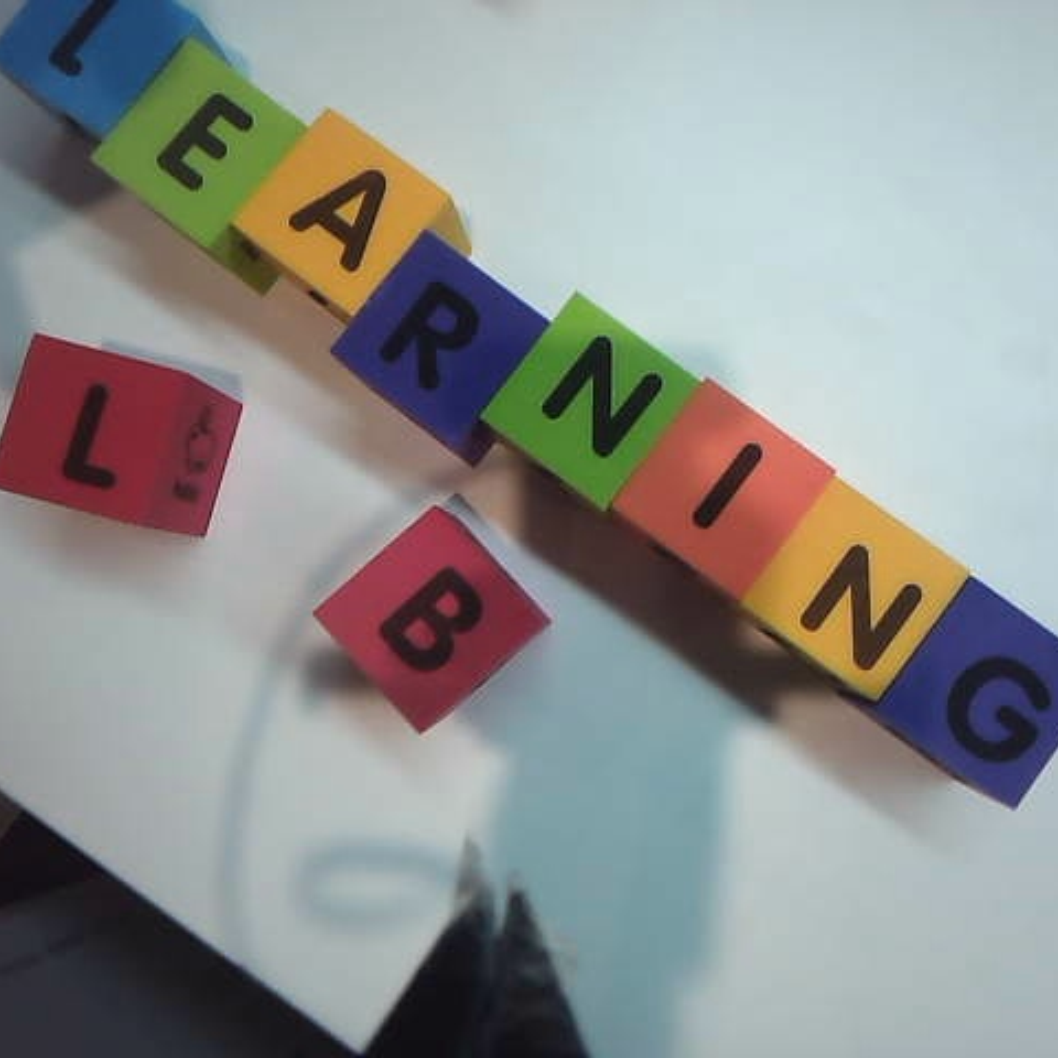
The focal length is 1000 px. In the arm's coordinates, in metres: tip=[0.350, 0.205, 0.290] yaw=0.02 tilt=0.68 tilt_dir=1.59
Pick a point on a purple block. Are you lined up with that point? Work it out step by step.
Purple block: at (990, 693)
Going straight down, the gripper lands at: (577, 724)
Error right in the picture ≈ 0.125 m
Error up in the picture ≈ 0.014 m
Picture right, in the arm's axes = (cos(yaw), sin(yaw)) = (cos(0.02), sin(0.02)) = (1.000, 0.020)
Picture up, in the arm's axes = (-sin(yaw), cos(yaw)) = (-0.020, 1.000)
Move = error right · picture right + error up · picture up = 0.125 · (1.000, 0.020) + 0.014 · (-0.020, 1.000) = (0.125, 0.017) m
New position = tip + move = (0.350, 0.205) + (0.125, 0.017) = (0.475, 0.222) m
Length of the move = √(0.125² + 0.017²) = 0.126 m
Lined up (within 0.02 m)? 0.126 ≥ 0.02, so no
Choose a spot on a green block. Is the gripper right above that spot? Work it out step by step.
Green block: at (594, 395)
Going straight down, the gripper lands at: (577, 724)
Error right in the picture ≈ 0.005 m
Error up in the picture ≈ 0.104 m
Picture right, in the arm's axes = (cos(yaw), sin(yaw)) = (cos(0.02), sin(0.02)) = (1.000, 0.020)
Picture up, in the arm's axes = (-sin(yaw), cos(yaw)) = (-0.020, 1.000)
Move = error right · picture right + error up · picture up = 0.005 · (1.000, 0.020) + 0.104 · (-0.020, 1.000) = (0.003, 0.104) m
New position = tip + move = (0.350, 0.205) + (0.003, 0.104) = (0.353, 0.309) m
Length of the move = √(0.003² + 0.104²) = 0.104 m
Lined up (within 0.02 m)? 0.104 ≥ 0.02, so no
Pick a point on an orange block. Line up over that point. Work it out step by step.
Orange block: at (721, 490)
Going straight down, the gripper lands at: (577, 724)
Error right in the picture ≈ 0.045 m
Error up in the picture ≈ 0.075 m
Picture right, in the arm's axes = (cos(yaw), sin(yaw)) = (cos(0.02), sin(0.02)) = (1.000, 0.020)
Picture up, in the arm's axes = (-sin(yaw), cos(yaw)) = (-0.020, 1.000)
Move = error right · picture right + error up · picture up = 0.045 · (1.000, 0.020) + 0.075 · (-0.020, 1.000) = (0.043, 0.076) m
New position = tip + move = (0.350, 0.205) + (0.043, 0.076) = (0.393, 0.281) m
Length of the move = √(0.043² + 0.076²) = 0.087 m
Lined up before moving (within 0.02 m)? 0.087 ≥ 0.02, so no
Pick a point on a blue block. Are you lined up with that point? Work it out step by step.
Blue block: at (441, 336)
Going straight down, the gripper lands at: (577, 724)
Error right in the picture ≈ -0.043 m
Error up in the picture ≈ 0.122 m
Picture right, in the arm's axes = (cos(yaw), sin(yaw)) = (cos(0.02), sin(0.02)) = (1.000, 0.020)
Picture up, in the arm's axes = (-sin(yaw), cos(yaw)) = (-0.020, 1.000)
Move = error right · picture right + error up · picture up = -0.043 · (1.000, 0.020) + 0.122 · (-0.020, 1.000) = (-0.045, 0.121) m
New position = tip + move = (0.350, 0.205) + (-0.045, 0.121) = (0.305, 0.326) m
Length of the move = √((-0.045)² + 0.121²) = 0.129 m
Lined up (within 0.02 m)? 0.129 ≥ 0.02, so no
